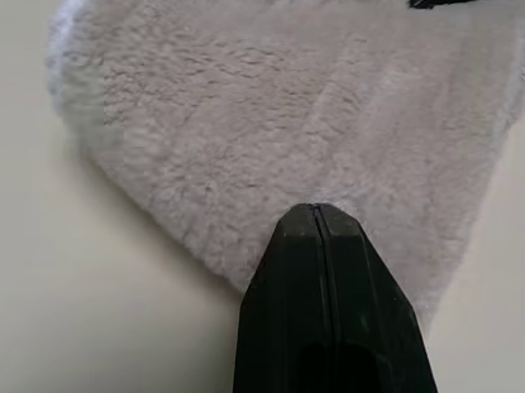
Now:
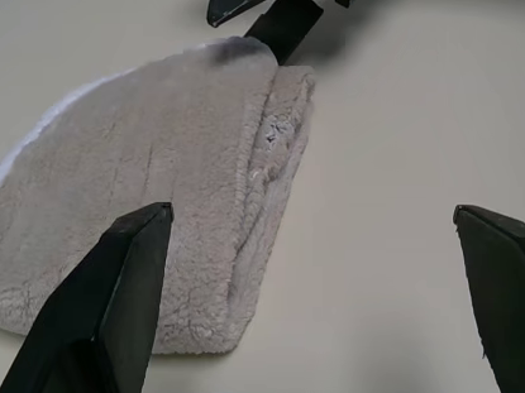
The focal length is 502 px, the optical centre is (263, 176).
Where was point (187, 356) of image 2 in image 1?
hidden
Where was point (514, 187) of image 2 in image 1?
out of view
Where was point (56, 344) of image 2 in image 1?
on the gripper
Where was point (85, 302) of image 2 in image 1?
on the gripper
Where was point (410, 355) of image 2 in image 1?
out of view
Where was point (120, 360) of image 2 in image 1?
on the gripper
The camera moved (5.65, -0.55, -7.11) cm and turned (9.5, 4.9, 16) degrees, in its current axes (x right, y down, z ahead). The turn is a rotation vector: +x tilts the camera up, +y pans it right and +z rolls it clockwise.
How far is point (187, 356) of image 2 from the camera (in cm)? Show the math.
Match in image 1: hidden, so can't triangulate
Depth by eye ≈ 19.3 cm
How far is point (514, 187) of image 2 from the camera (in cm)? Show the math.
Match in image 1: out of view, so can't triangulate
Depth by eye ≈ 22.8 cm
